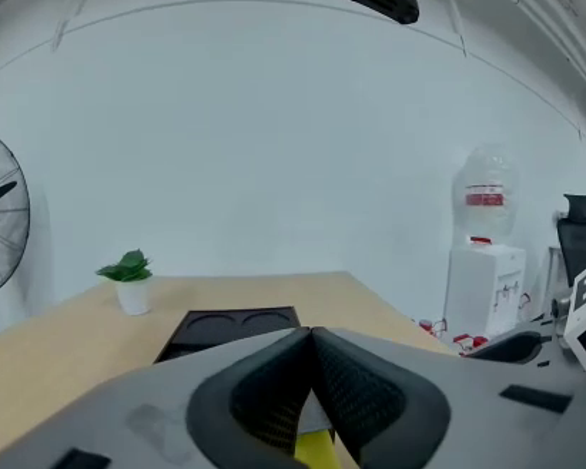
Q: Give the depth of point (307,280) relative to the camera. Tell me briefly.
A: 0.786 meters, roughly.
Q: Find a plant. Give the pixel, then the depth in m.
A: (131,277), 0.442 meters
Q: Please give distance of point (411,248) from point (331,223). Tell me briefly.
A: Somewhere around 0.418 meters.
